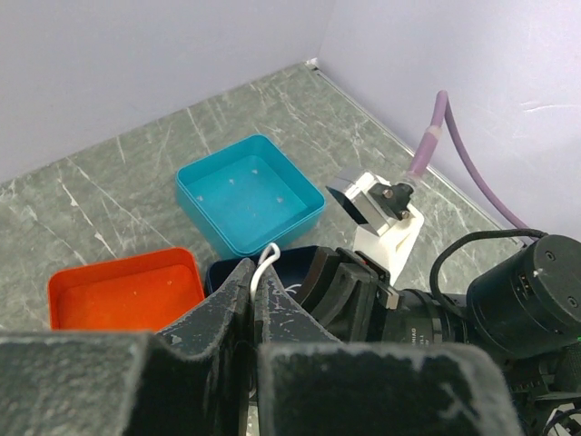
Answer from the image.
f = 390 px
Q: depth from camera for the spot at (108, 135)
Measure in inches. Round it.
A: About 26 inches.
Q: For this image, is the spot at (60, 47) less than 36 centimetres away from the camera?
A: No
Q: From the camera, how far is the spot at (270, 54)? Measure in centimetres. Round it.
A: The camera is 84 centimetres from the spot at (270, 54).
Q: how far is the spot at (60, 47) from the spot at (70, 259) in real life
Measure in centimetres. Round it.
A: ~29 centimetres
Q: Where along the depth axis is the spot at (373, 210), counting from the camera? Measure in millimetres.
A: The depth is 246 millimetres.
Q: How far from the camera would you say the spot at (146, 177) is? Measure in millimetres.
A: The depth is 651 millimetres.
